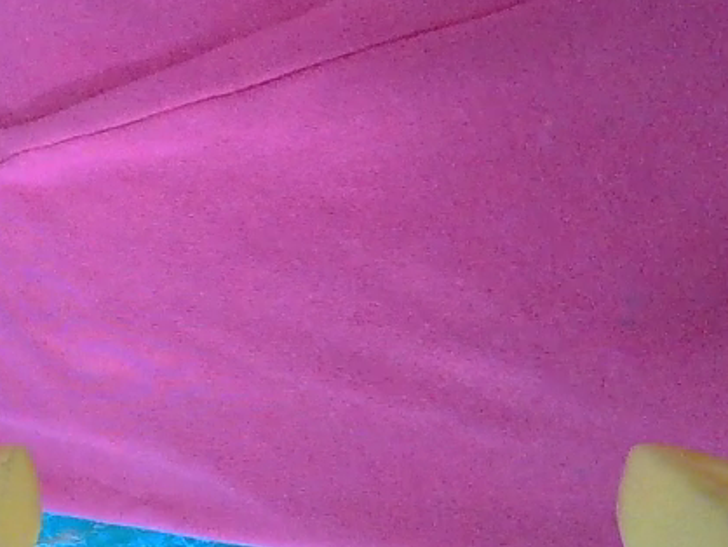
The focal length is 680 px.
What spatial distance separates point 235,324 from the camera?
160 mm

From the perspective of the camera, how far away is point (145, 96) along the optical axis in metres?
0.144

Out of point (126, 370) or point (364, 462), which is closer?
point (364, 462)

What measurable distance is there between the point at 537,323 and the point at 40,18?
127 millimetres

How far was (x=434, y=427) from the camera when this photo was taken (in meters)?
0.146

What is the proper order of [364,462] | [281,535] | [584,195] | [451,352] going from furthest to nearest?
[281,535], [364,462], [451,352], [584,195]

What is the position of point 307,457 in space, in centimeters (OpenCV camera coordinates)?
(-1.4, 4.4, 16.6)

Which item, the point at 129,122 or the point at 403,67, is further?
the point at 129,122

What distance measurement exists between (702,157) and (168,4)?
0.336 ft

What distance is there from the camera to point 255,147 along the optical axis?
0.451 ft

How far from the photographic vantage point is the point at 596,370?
0.126 metres

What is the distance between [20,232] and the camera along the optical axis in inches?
7.13

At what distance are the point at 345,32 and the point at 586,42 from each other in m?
0.041

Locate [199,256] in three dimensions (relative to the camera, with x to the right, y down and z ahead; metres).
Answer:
(-0.038, -0.004, 0.156)

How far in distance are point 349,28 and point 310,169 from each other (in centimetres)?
2.9

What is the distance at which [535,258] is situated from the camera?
0.122 meters

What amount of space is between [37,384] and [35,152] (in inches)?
3.02

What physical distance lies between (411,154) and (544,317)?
0.038 metres

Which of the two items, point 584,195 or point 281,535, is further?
point 281,535

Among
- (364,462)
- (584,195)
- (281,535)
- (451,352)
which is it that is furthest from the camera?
(281,535)

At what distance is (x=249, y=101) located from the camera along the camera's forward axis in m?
0.134

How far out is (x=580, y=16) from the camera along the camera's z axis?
0.103 metres

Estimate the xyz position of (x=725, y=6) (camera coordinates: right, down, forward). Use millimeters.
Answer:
(51, -38, 95)
